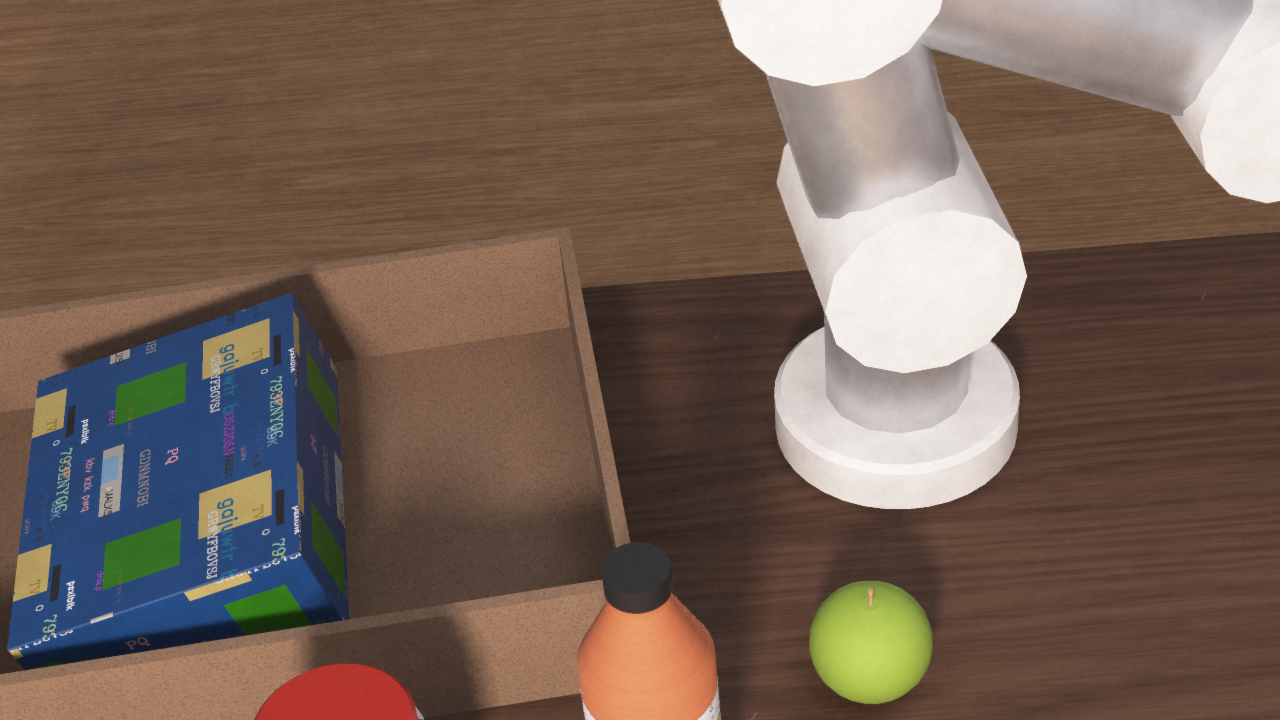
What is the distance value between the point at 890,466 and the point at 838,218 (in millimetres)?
156

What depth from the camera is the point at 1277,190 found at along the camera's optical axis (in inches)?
43.56

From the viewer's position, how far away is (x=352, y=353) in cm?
130.1

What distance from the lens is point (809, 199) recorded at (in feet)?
3.606

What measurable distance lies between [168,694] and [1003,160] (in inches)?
76.51

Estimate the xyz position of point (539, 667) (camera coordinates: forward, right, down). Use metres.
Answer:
(1.075, -0.052, 0.159)

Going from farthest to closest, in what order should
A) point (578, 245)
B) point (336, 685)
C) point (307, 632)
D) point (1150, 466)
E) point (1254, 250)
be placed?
point (578, 245) → point (1254, 250) → point (1150, 466) → point (307, 632) → point (336, 685)

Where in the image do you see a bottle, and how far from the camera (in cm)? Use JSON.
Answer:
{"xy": [646, 646], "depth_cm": 90.3}

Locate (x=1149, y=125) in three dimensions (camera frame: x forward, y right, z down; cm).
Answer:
(283.3, 69.2, -31.9)

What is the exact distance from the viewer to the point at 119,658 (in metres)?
1.035

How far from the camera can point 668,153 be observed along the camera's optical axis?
2.868 meters

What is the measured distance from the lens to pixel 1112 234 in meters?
2.663

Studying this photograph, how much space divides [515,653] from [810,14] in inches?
14.02

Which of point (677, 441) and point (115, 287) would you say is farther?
point (115, 287)

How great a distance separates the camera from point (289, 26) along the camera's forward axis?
3191mm

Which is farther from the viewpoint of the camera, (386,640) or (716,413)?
(716,413)

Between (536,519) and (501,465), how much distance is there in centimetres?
5.1

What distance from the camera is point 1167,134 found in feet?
9.233
